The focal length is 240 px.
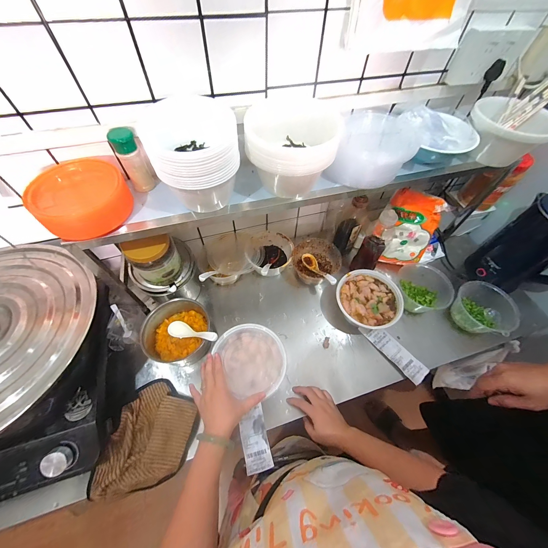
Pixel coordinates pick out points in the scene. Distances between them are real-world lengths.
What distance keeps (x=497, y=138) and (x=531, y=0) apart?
0.24 meters

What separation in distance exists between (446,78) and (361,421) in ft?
4.82

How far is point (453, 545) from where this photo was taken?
0.699 ft

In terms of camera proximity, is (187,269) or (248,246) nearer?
(187,269)

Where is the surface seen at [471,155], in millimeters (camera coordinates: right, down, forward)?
(472, -282, 584)

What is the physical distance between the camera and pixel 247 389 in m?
0.53

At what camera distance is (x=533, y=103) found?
0.57 m

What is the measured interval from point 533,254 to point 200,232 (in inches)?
38.16

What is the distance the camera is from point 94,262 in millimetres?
487

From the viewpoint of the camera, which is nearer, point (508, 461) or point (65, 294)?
point (65, 294)

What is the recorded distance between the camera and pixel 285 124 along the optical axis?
19.64 inches

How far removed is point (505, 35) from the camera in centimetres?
48.6

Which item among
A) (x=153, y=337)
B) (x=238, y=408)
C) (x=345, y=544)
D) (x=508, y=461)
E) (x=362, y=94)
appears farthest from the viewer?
(x=508, y=461)

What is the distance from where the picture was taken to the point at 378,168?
0.49 meters

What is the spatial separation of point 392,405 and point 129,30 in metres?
1.70

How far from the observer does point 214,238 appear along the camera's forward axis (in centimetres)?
74.3

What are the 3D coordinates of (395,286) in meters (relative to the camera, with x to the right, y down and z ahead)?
(0.326, 0.035, 0.659)

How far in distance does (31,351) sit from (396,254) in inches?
35.24

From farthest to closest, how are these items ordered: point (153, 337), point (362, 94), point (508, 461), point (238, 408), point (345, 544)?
1. point (508, 461)
2. point (153, 337)
3. point (362, 94)
4. point (238, 408)
5. point (345, 544)

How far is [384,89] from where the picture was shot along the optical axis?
53.6cm

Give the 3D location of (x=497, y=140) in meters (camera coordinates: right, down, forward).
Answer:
(0.488, -0.290, 0.534)

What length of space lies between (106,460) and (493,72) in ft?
3.82

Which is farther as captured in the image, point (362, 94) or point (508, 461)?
point (508, 461)
